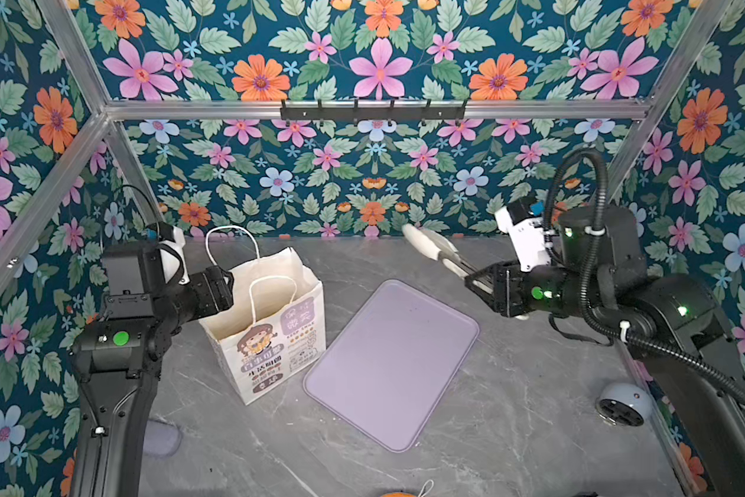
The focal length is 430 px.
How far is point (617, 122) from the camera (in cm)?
98.4
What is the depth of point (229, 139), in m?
1.023
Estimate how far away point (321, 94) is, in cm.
93.7
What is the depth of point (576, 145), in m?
1.039
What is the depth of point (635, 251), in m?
0.438
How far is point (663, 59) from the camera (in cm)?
88.5
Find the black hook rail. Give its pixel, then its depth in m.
(321, 113), 0.936 m
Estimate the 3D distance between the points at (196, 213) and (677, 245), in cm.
115.5
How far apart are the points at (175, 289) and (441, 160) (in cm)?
74.7
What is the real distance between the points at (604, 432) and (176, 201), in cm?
115.9
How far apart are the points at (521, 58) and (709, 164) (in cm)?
41.1
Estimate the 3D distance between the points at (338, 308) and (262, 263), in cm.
30.1
